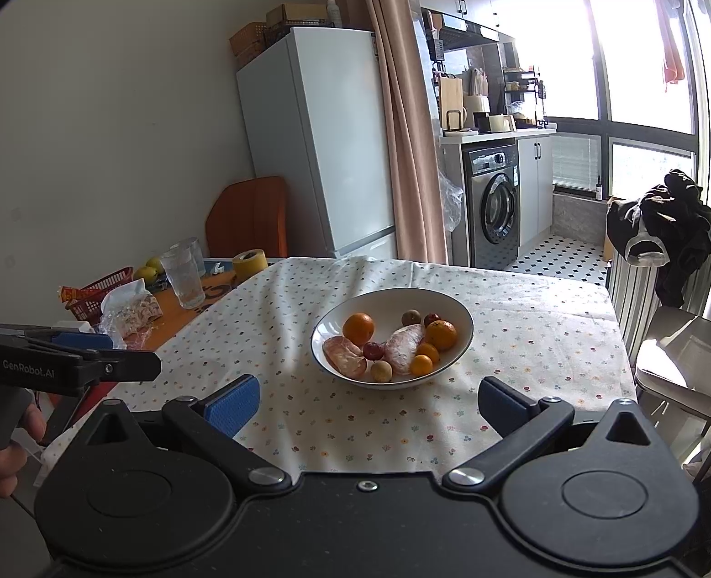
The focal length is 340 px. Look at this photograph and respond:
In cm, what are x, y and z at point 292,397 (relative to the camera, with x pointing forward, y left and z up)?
(39.3, 7.7, -13.1)

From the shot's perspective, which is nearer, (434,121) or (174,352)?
(174,352)

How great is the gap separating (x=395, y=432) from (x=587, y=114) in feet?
9.44

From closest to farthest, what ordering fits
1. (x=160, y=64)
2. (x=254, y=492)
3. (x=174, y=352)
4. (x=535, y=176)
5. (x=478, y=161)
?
(x=254, y=492)
(x=174, y=352)
(x=160, y=64)
(x=478, y=161)
(x=535, y=176)

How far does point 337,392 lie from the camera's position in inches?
15.47

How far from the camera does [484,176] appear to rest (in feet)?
5.71

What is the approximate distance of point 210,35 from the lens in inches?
45.71

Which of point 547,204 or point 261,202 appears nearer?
point 261,202

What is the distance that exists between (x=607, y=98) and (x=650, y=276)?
1.84m

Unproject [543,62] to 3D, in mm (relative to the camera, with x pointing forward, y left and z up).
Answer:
(2028, -1529, 1886)

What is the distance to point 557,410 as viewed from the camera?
0.239ft

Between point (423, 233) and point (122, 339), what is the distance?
48.32 inches

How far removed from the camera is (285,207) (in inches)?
55.06

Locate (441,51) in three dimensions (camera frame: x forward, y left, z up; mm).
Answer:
(1454, -445, 1270)

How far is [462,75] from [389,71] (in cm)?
153.5

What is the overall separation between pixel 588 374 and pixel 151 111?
65.50 inches

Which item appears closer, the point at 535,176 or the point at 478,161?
the point at 478,161

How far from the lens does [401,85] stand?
47.55 inches

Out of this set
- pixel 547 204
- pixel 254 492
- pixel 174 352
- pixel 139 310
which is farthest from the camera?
pixel 547 204

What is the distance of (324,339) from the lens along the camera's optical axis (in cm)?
45.0

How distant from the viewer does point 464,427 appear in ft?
1.02

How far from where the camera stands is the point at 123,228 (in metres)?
1.19

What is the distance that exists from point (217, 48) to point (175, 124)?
1.403 feet
